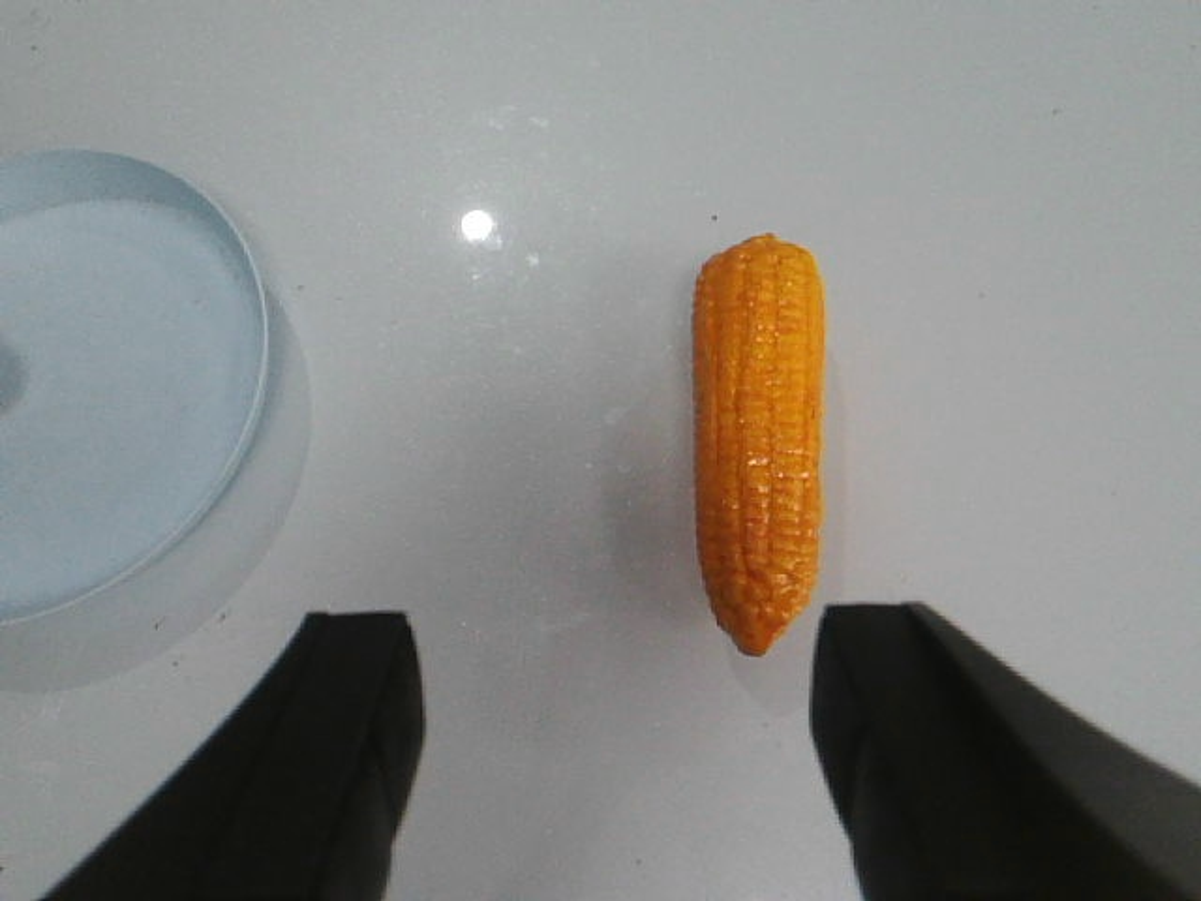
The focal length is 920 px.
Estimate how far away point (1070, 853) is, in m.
0.072
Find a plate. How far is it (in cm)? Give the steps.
Location: (132, 290)
Edge pixels: (134, 160), (134, 569)
Size in pixels = 569 − 160 = 409 px
Real size ≈ 16.6 cm
Depth = focal length × real size / size in pixels = 920 × 16.6 / 409 = 37.3 cm
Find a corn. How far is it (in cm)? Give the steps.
Location: (757, 314)
Edge pixels: (758, 237), (758, 654)
Size in pixels = 654 − 237 = 417 px
Real size ≈ 13.4 cm
Depth = focal length × real size / size in pixels = 920 × 13.4 / 417 = 29.6 cm
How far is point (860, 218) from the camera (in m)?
0.351
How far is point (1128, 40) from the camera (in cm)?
36.5
